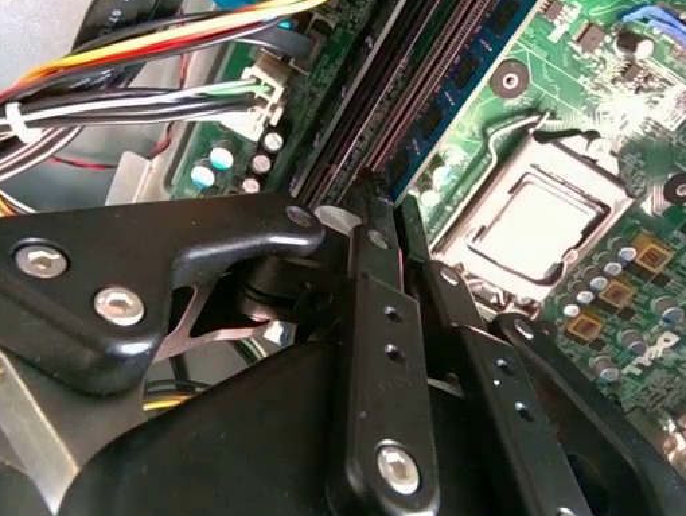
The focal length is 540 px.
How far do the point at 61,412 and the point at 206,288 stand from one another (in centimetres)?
3.7

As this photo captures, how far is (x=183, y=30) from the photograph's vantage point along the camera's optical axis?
0.114 meters

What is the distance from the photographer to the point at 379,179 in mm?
168

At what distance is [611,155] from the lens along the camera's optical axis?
176 millimetres

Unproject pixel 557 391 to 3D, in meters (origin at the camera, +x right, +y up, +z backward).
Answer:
(0.043, -0.027, -0.107)

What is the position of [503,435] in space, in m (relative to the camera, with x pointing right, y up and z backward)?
(0.024, -0.027, -0.080)

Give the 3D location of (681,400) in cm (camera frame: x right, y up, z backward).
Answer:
(15.0, -6.3, -23.6)

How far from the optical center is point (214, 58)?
0.171m

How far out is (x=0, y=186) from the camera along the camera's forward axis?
20.2 centimetres

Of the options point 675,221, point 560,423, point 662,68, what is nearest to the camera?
point 560,423

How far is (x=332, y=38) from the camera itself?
0.513 feet

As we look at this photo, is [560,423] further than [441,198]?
No

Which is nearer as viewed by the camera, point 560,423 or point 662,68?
point 560,423

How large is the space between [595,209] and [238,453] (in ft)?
0.522

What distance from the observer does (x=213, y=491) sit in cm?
6.1

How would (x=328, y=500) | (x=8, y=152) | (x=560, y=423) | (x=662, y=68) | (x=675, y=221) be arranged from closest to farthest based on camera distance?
(x=328, y=500), (x=560, y=423), (x=8, y=152), (x=662, y=68), (x=675, y=221)

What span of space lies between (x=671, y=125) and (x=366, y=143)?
0.100 m

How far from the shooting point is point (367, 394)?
7.6cm

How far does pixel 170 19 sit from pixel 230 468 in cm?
9.4

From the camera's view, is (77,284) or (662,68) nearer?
(77,284)

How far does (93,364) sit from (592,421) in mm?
87

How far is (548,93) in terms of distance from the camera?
16.7 centimetres
